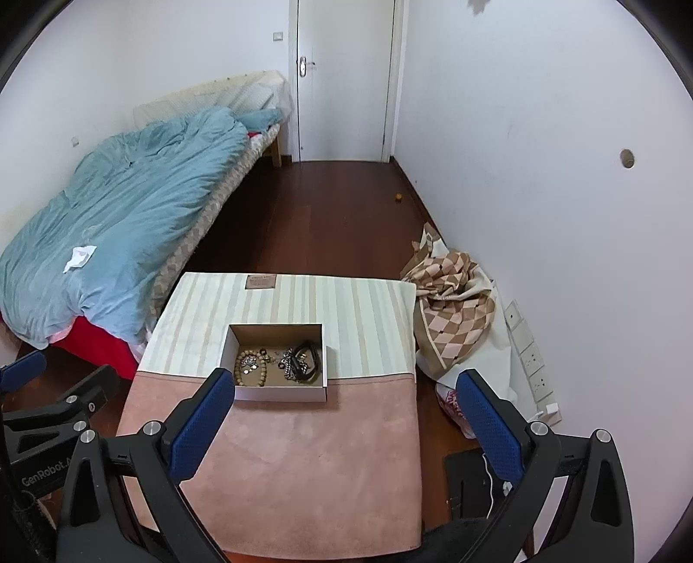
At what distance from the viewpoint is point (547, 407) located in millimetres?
517

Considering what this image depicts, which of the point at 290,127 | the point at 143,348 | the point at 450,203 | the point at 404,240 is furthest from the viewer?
the point at 290,127

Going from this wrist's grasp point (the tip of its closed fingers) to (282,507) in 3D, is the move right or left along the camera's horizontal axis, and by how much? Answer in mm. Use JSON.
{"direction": "left", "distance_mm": 95}

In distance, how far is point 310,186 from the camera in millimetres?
1942

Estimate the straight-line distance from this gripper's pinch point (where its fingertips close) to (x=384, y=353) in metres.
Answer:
0.388

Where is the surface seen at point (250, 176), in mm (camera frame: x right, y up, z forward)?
(-832, 1045, 2090)

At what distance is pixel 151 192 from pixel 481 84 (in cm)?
134.3

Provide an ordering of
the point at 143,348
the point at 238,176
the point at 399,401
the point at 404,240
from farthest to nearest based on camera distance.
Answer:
the point at 404,240 > the point at 238,176 > the point at 143,348 > the point at 399,401

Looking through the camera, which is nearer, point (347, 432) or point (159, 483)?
point (159, 483)

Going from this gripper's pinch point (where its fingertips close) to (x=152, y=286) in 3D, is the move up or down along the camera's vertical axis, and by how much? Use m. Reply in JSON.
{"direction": "up", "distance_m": 0.059}

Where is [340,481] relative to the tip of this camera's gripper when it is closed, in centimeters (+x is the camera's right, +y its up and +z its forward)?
(-0.7, -25.3, 21.1)

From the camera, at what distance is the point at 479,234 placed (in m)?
0.996

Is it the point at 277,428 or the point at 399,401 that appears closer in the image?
the point at 277,428

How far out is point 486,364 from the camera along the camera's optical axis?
766 millimetres

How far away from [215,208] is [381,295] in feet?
2.439

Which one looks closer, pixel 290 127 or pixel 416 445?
pixel 416 445

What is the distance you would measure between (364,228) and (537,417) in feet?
4.357

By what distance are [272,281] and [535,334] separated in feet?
2.543

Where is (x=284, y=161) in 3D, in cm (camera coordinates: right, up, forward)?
(-57.3, 128.0, 229.9)

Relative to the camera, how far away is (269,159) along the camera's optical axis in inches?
88.81

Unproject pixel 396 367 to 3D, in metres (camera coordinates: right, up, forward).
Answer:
(0.097, -0.136, 0.483)

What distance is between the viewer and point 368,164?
2309 millimetres

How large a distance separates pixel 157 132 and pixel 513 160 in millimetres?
2134

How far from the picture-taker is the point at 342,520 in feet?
0.968

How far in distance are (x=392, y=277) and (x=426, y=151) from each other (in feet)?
2.981

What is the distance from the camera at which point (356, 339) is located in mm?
524

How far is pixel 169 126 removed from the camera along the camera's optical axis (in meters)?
1.323
